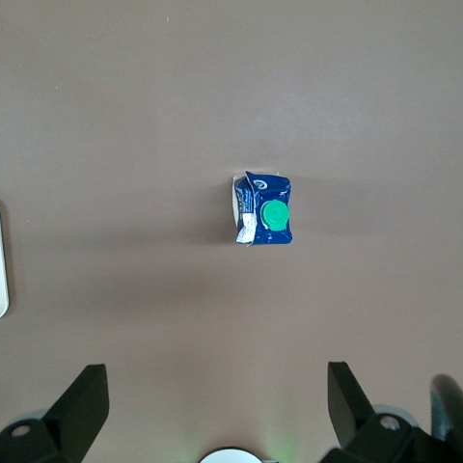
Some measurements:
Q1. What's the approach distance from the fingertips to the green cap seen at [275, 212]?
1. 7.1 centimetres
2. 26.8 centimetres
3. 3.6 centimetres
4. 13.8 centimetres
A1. 2

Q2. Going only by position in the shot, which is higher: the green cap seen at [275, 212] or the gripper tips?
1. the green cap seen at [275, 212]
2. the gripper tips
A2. 1

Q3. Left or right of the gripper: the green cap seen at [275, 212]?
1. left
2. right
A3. 2

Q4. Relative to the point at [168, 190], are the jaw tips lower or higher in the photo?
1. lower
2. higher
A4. 1

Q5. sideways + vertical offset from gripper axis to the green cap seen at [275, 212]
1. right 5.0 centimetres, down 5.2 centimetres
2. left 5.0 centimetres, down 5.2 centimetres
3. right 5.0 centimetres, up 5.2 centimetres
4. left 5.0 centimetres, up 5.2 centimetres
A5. 3

